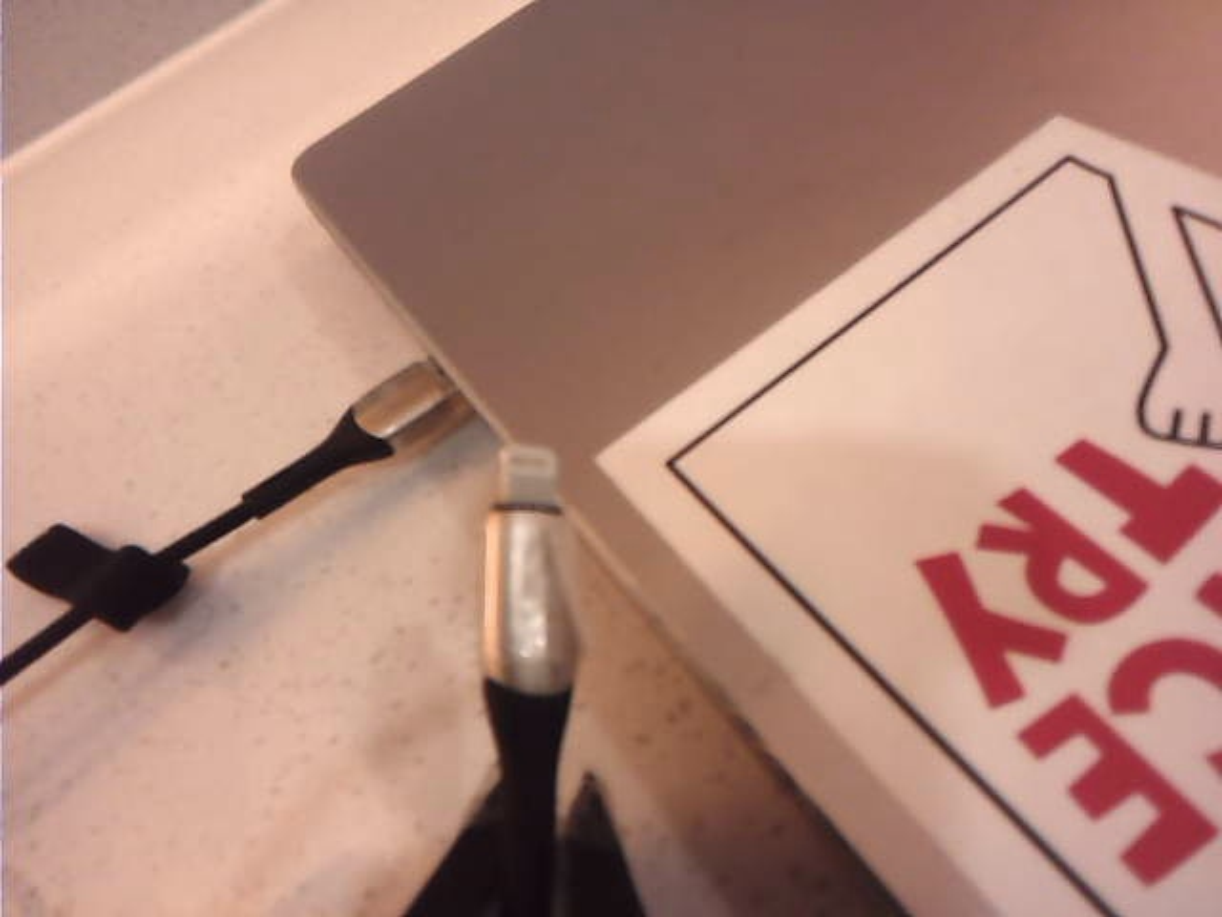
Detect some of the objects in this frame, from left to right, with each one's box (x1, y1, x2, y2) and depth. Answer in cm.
black cable strap: [8, 523, 189, 632]; 14.8 cm
silver laptop: [294, 0, 1222, 747]; 15.9 cm

